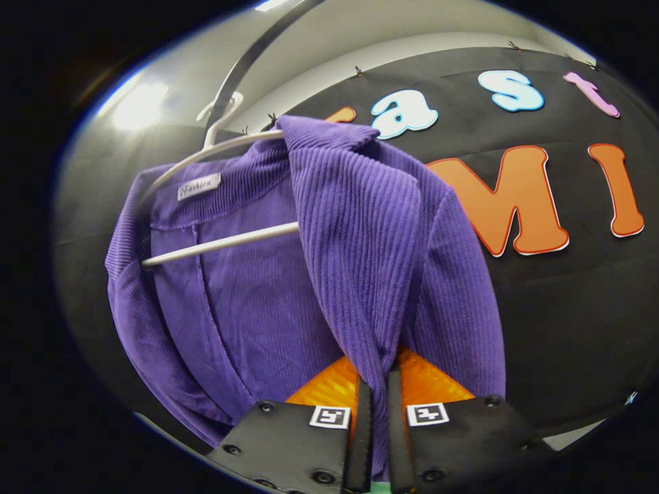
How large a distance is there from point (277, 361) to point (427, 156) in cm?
64.6

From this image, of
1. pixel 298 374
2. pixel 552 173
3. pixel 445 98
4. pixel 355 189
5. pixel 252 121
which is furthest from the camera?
pixel 252 121

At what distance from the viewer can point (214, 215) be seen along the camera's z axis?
18.8 centimetres

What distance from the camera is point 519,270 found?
15.03 inches

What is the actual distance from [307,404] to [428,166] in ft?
2.116

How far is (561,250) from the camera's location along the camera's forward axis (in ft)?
0.987

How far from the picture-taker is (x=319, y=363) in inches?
6.38

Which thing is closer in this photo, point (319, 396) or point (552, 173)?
point (319, 396)

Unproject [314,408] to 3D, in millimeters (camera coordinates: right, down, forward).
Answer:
(-10, 71, 65)

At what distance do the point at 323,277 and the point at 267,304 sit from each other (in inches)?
3.49

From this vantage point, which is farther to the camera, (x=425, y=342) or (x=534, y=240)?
(x=534, y=240)

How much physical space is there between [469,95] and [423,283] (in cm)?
74.7

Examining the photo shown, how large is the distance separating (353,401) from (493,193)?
57.2cm

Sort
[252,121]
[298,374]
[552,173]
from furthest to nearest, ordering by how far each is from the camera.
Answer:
[252,121]
[552,173]
[298,374]

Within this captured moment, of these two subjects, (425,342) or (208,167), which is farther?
(208,167)

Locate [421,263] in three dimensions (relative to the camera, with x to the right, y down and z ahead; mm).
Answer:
(56, 11, 127)

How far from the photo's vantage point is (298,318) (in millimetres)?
169

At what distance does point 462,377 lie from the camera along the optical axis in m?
0.099

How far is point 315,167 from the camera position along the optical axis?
0.119 metres

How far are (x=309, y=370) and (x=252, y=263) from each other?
0.115 m

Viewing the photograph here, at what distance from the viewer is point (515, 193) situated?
380mm

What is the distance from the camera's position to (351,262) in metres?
0.115

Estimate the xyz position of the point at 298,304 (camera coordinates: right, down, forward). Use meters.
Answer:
(-0.026, 0.052, 0.170)
